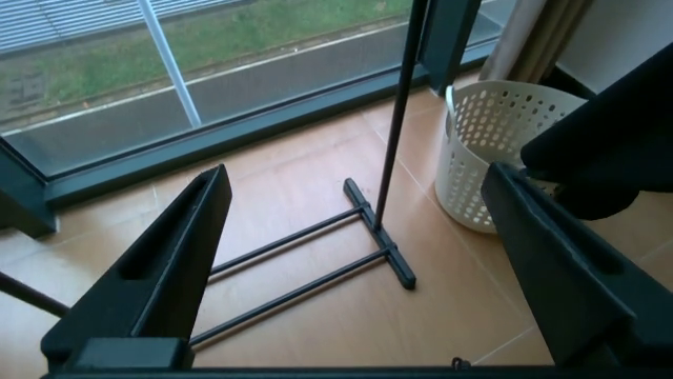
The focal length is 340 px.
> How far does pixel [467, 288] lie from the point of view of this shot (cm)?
98
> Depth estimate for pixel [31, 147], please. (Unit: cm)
101
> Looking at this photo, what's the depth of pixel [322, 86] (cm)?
129
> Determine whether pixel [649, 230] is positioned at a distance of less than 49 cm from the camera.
No.
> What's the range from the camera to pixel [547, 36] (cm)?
118
